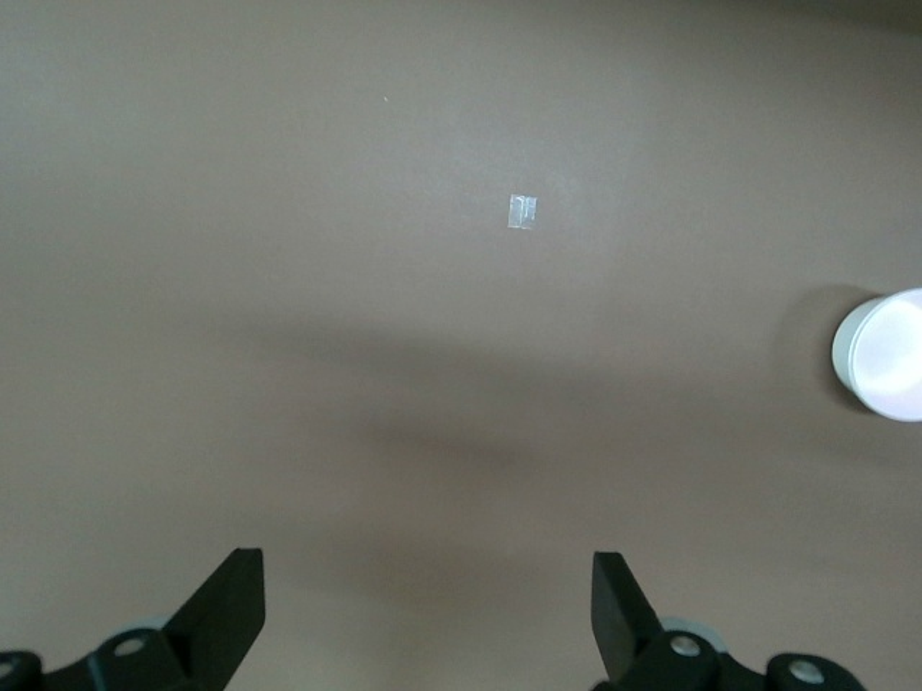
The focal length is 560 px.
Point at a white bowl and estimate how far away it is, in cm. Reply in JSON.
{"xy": [879, 339], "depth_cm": 52.6}
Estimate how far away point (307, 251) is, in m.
0.534
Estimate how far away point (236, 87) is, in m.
0.507
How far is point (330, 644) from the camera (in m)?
0.617
